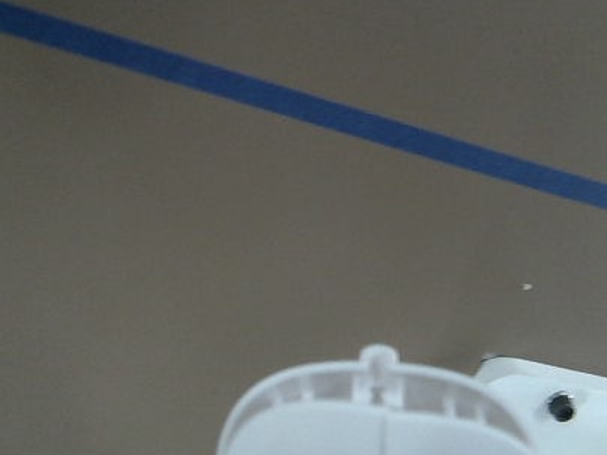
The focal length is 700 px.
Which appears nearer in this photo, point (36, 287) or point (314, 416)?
point (314, 416)

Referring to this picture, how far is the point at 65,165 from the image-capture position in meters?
0.265

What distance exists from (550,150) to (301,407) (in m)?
0.194

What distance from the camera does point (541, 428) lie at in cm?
31.4

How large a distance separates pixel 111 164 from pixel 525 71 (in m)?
0.161

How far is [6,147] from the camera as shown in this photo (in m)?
0.260

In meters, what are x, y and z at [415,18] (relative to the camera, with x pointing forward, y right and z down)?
(0.257, 0.041, -0.076)

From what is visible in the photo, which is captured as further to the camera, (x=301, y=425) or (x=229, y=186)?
(x=229, y=186)

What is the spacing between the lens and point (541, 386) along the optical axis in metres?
0.307

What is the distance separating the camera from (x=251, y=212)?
27.9 cm

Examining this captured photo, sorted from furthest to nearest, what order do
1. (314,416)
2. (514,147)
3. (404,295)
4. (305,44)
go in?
(404,295) → (514,147) → (305,44) → (314,416)

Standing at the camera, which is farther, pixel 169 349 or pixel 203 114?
pixel 169 349

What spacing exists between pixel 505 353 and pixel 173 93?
0.183 meters

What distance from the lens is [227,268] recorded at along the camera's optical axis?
287mm

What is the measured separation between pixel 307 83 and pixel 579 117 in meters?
0.108

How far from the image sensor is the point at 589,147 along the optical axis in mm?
280

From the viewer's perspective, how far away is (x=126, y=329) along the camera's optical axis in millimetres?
294

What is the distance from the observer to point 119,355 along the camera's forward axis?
0.299 m

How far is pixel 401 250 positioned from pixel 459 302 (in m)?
0.037

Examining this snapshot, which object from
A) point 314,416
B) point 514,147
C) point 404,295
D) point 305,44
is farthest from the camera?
point 404,295

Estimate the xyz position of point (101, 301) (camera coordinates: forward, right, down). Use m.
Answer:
(0.288, -0.083, 0.031)

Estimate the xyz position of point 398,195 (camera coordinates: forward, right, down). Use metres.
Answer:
(0.282, 0.038, -0.013)
